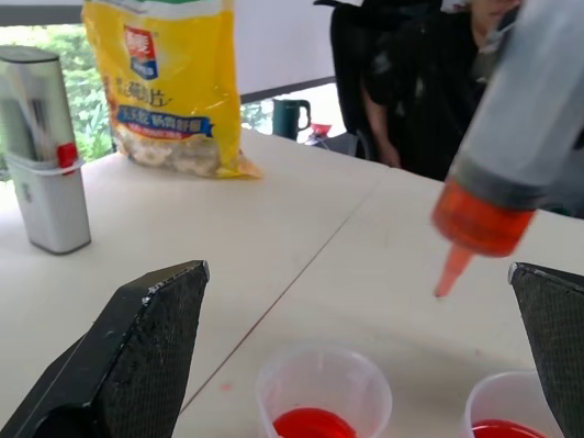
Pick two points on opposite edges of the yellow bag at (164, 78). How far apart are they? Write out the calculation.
Actual size ≈ 17.8 cm
Opposite edges: (104, 87), (233, 68)
Size in the image = sqrt((233 - 104)^2 + (87 - 68)^2) = 130 px
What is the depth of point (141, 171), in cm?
61.9
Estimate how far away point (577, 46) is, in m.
0.140
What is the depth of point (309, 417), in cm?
27.3
